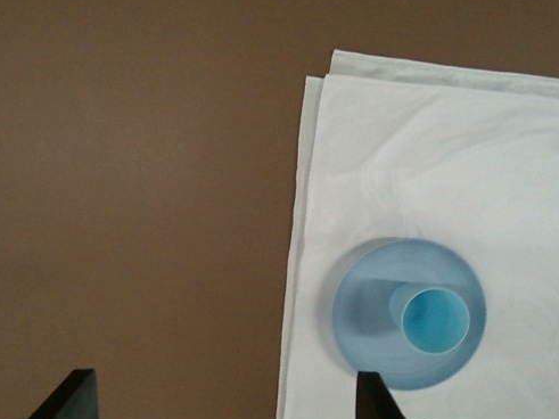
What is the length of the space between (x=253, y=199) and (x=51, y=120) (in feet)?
0.91

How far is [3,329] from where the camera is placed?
1.809ft

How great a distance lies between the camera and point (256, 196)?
1.858ft

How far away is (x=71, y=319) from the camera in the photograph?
0.56 metres

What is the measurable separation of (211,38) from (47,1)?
0.693 ft

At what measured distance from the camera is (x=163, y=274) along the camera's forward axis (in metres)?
0.56

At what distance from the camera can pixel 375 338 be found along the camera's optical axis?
57.4cm

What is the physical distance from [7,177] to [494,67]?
63.6 cm

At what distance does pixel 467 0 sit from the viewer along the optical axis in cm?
57.3

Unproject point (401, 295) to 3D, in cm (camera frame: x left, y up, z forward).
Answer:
(-15.1, -10.7, 55.2)

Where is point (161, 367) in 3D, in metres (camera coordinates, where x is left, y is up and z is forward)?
(0.156, -0.208, 0.564)

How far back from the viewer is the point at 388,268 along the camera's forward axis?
57.3 cm

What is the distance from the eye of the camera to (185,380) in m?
0.57

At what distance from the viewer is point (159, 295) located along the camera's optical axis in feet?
1.84

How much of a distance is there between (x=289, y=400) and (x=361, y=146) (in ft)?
1.13

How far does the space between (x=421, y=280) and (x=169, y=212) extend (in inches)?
13.31

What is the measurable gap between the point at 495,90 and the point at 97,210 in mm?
530

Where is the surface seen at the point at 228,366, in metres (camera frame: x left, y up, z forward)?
(0.068, -0.207, 0.569)

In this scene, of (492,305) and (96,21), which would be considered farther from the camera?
(492,305)
